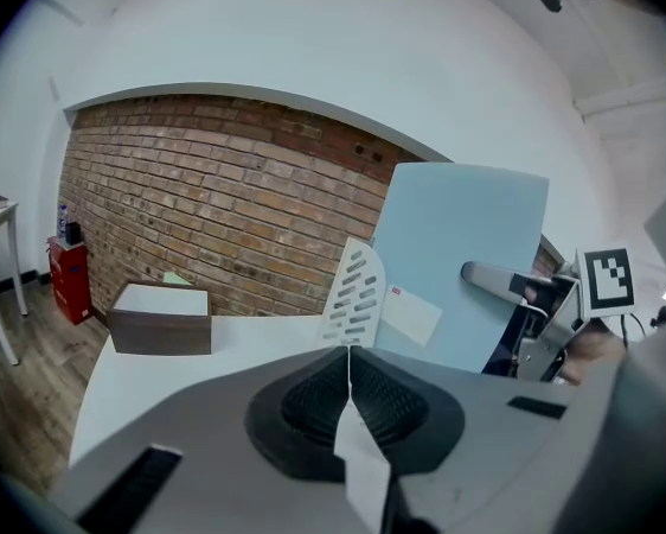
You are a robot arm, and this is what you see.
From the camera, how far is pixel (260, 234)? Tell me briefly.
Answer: Pixel (260, 234) sits about 65.2 centimetres away.
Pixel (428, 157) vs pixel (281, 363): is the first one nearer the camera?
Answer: no
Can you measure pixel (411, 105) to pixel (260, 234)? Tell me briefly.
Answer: It's about 70.7 centimetres.
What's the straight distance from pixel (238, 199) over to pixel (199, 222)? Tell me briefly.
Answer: Best guess: 19.7 centimetres.
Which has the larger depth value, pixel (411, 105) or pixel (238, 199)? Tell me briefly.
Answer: Pixel (238, 199) is farther.
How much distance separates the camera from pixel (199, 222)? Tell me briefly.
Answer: About 62.5 centimetres.
